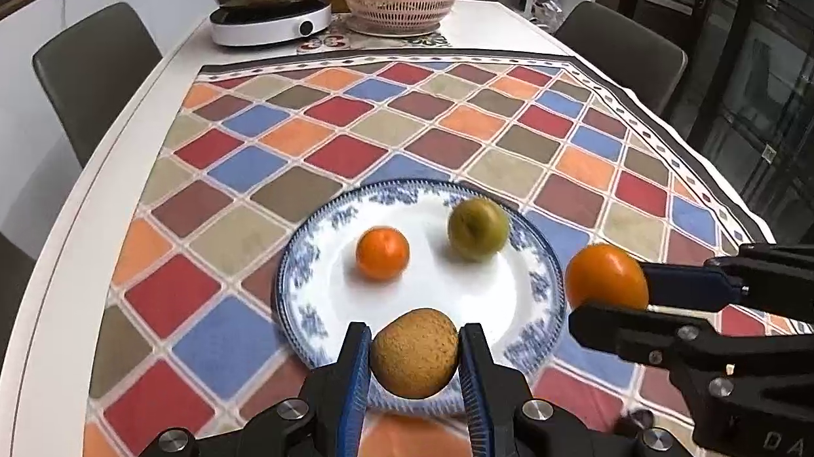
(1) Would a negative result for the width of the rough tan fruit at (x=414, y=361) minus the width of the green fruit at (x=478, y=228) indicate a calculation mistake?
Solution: No.
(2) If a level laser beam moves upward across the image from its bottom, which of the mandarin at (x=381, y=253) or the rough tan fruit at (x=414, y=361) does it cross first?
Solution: The rough tan fruit.
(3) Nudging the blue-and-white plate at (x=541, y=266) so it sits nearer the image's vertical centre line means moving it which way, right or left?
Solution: Left.
